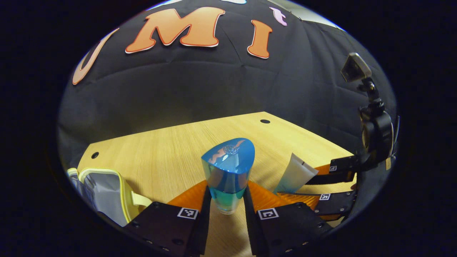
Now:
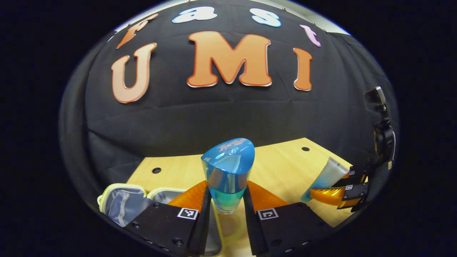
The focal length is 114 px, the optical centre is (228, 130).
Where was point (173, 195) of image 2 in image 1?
[99, 178]
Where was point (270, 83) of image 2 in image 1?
[215, 44]
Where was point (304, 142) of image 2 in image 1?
[263, 115]
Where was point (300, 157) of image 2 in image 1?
[259, 130]
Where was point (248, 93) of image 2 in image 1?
[189, 53]
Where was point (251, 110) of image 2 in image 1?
[192, 72]
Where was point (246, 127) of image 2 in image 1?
[189, 92]
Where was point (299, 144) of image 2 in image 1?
[257, 117]
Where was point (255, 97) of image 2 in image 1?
[196, 59]
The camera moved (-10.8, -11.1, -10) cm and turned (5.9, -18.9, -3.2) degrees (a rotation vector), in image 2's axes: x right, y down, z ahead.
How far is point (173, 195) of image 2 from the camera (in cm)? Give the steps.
Same point in image 1: (99, 178)
Lens distortion: too large to triangulate
Estimated depth ~ 30.6 cm
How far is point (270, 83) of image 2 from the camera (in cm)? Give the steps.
Same point in image 1: (215, 44)
Lens distortion: too large to triangulate
Estimated depth ~ 48.5 cm
